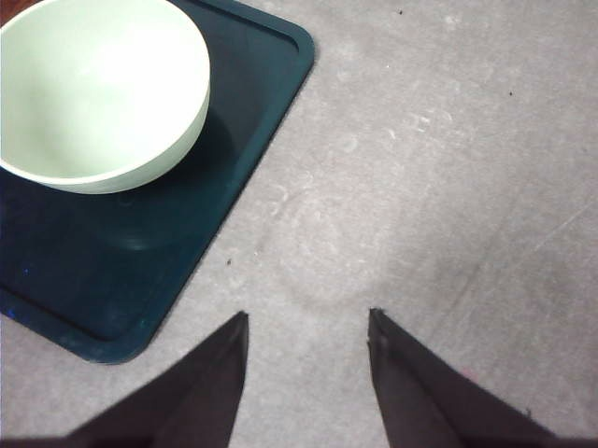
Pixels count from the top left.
Input: How far is the point at column 79, row 388 from me, looking through this camera, in inches? Answer in a sentence.
Output: The camera is 9.4 inches from the point at column 79, row 388.
Input: What's the camera's distance to the point at column 569, row 334, in inches? Tell me briefly.
Output: Roughly 10.1 inches.
Input: please estimate depth for the point at column 14, row 423
Use inches. Tell me briefly.
Output: Approximately 9.1 inches.
Input: Report the depth value at the point at column 135, row 196. Use inches. Tell me briefly.
Output: 10.9 inches.
Input: In this picture, how far from the camera is the point at column 483, row 273, in inches? Tell me briefly.
Output: 10.5 inches.
Input: How far back from the lens is the point at column 545, row 372, in inches? Tell me briefly.
Output: Depth: 9.8 inches.
Input: What is the distance between the camera and the point at column 140, row 232, in inches? Tell me briefly.
Output: Estimated at 10.6 inches.
